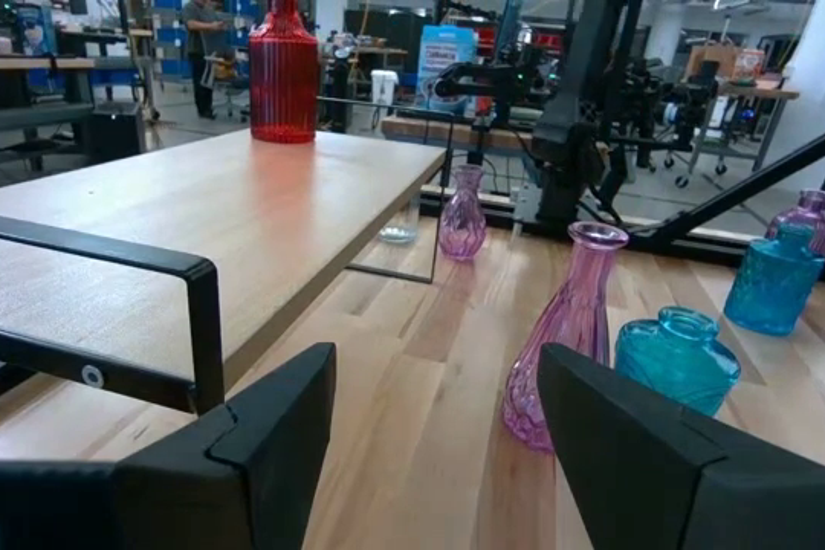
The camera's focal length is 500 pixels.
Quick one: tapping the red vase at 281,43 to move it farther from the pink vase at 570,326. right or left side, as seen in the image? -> right
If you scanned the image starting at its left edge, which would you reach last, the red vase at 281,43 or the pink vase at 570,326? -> the pink vase
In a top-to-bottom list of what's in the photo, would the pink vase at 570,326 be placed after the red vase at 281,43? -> yes
